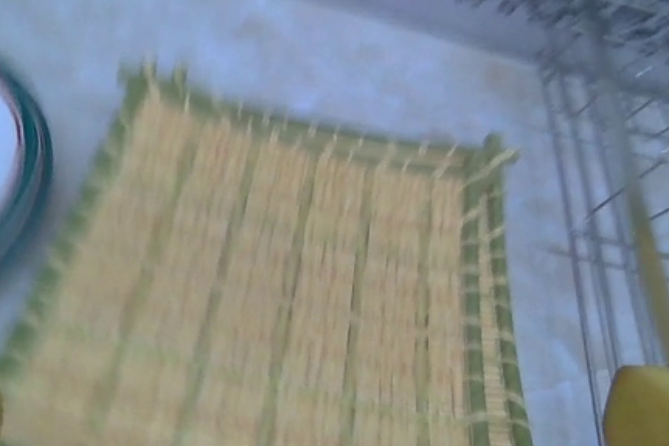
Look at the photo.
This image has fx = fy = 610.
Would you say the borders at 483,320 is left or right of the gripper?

Right.

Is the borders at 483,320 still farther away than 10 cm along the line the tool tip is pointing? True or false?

True.

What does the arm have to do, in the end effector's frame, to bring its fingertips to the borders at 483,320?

9.6 cm to the right / 14.1 cm down / 18.5 cm forward.

